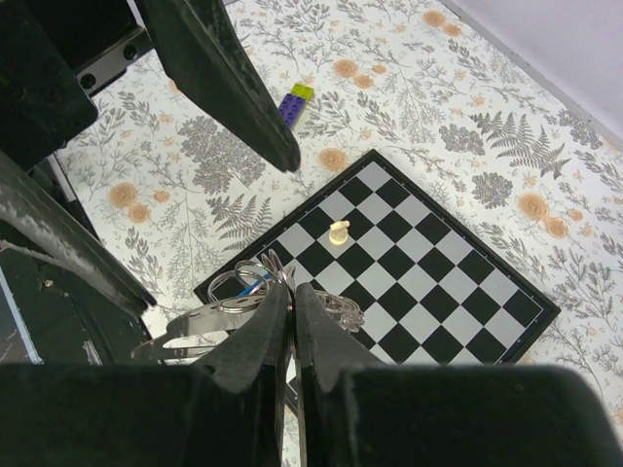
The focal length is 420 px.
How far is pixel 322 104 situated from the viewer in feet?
2.171

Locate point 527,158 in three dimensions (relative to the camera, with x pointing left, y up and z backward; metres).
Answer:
(-0.317, 0.111, -0.631)

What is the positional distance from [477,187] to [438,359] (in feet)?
0.848

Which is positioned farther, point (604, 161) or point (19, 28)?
point (604, 161)

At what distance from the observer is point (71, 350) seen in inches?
19.15

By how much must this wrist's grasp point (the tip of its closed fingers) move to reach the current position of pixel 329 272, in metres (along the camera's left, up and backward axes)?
(-0.029, -0.029, -0.374)

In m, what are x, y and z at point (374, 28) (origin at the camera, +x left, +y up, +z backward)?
(-0.108, 0.356, -0.737)

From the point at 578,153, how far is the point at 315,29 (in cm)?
46.4

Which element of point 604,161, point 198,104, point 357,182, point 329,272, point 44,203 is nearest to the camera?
point 44,203

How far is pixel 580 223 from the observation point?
58.9 centimetres

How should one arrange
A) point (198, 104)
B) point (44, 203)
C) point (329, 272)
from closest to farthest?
point (44, 203) < point (198, 104) < point (329, 272)

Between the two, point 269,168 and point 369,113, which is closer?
point 269,168

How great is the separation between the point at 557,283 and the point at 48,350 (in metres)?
0.638

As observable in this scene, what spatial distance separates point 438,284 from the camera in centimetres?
52.2

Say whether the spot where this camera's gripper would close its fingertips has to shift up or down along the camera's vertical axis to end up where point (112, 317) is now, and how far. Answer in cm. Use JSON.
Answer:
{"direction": "down", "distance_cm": 8.4}

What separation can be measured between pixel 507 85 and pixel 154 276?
24.29 inches

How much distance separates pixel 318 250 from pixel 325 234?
23 mm

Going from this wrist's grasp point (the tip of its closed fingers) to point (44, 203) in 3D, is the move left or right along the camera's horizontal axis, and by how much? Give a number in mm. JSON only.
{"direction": "left", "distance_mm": 60}

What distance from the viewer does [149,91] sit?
66.3 centimetres

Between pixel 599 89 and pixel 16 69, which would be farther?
pixel 599 89

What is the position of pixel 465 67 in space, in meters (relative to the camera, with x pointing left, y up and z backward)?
(-0.253, 0.273, -0.704)

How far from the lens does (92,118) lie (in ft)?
0.519

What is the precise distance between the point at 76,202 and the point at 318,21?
1.648 feet

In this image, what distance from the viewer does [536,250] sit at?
56.8 cm

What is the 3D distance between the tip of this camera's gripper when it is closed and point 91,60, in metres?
0.114

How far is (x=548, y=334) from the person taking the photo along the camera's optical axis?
1.711 ft

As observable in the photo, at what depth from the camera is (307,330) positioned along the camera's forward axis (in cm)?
9.7
